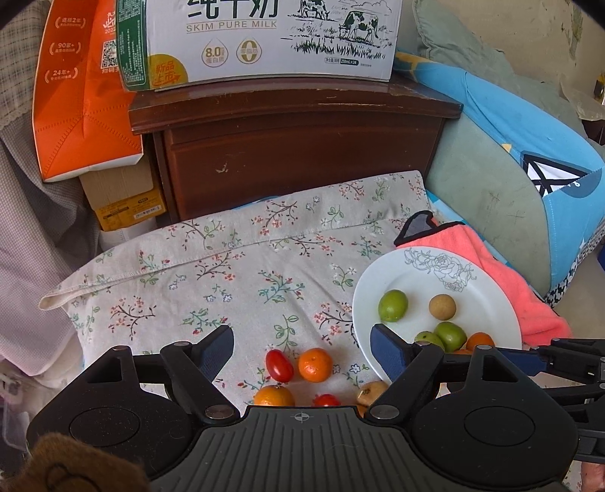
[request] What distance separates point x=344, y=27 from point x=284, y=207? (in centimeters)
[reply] 26.4 cm
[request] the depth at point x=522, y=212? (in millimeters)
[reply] 332 mm
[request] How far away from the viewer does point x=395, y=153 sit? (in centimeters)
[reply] 41.1 cm
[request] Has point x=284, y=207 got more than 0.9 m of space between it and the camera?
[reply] no
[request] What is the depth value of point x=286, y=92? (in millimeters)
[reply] 262 mm
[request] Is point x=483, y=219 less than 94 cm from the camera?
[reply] yes
